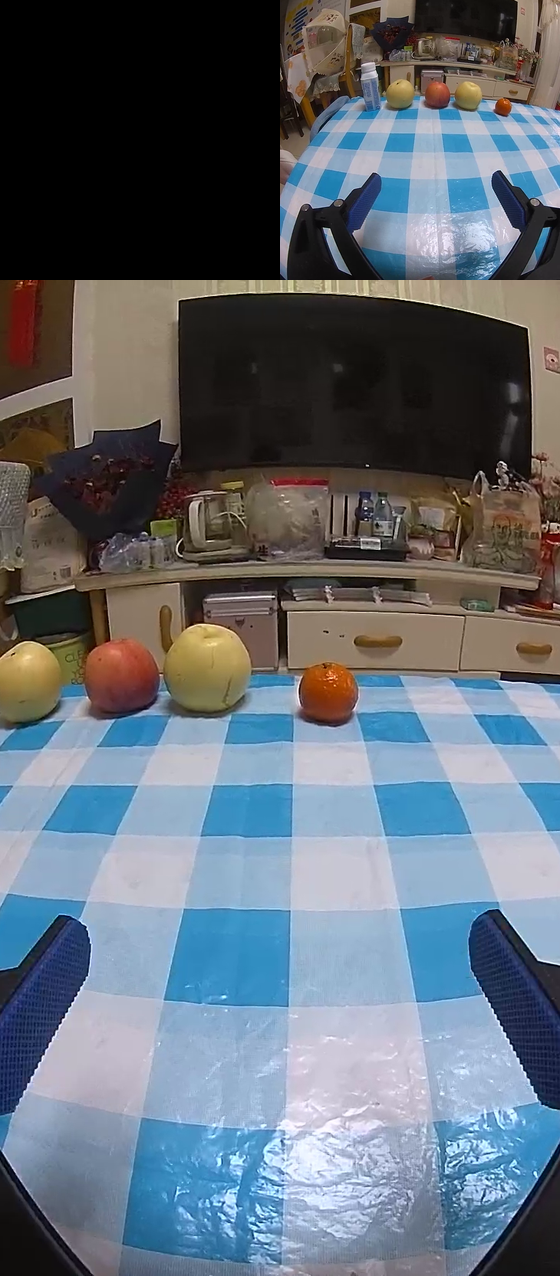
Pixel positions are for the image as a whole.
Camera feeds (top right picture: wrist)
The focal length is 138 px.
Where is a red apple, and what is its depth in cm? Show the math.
Pixel: (437, 97)
Opposite edges: (435, 108), (439, 81)
Span in the image = sqrt((439 - 435)^2 + (108 - 81)^2) = 27 px
Physical span: about 7.5 cm
Distance = focal length * physical span / span in the image = 138 * 7.5 / 27 = 38.3 cm
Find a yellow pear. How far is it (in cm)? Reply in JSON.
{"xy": [400, 96], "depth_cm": 34.3}
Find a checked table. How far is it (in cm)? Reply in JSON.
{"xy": [438, 143], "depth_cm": 26.9}
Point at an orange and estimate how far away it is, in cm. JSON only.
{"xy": [502, 106], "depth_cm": 36.2}
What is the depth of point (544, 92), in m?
1.281
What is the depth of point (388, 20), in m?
1.047
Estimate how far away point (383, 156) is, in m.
0.233
